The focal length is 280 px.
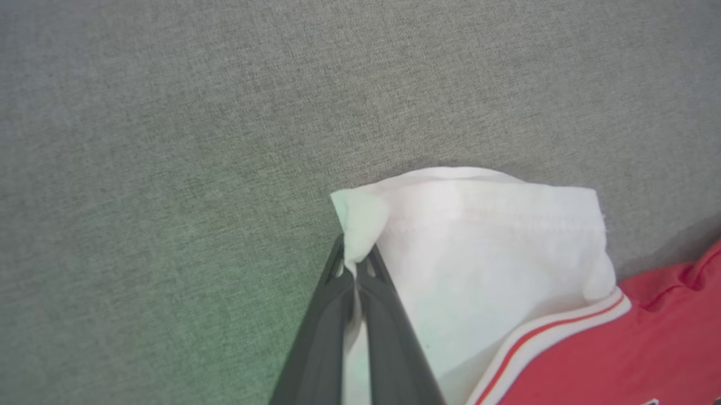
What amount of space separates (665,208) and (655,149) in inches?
1.54

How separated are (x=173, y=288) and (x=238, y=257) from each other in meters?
0.032

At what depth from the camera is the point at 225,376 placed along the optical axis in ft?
0.419

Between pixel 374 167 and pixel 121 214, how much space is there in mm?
115

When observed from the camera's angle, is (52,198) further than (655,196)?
No

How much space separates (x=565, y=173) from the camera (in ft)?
0.514

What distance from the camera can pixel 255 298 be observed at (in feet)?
0.419

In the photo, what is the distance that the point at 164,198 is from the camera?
0.119 meters

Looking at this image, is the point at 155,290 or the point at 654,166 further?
the point at 654,166

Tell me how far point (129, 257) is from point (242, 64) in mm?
98

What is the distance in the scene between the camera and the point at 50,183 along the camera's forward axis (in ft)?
0.381

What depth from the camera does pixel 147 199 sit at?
119mm

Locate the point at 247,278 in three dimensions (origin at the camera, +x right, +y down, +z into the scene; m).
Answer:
(-0.051, 0.037, 0.126)

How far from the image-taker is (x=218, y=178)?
117 mm

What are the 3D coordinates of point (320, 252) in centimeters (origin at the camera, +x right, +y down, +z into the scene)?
(-1.9, 2.7, 13.3)

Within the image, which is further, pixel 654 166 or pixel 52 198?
pixel 654 166

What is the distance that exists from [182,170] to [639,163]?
25.5 centimetres

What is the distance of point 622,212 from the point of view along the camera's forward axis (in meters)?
0.164

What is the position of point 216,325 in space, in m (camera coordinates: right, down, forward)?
(-0.065, 0.059, 0.126)

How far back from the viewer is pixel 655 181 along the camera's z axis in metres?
0.170

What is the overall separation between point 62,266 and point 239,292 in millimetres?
79
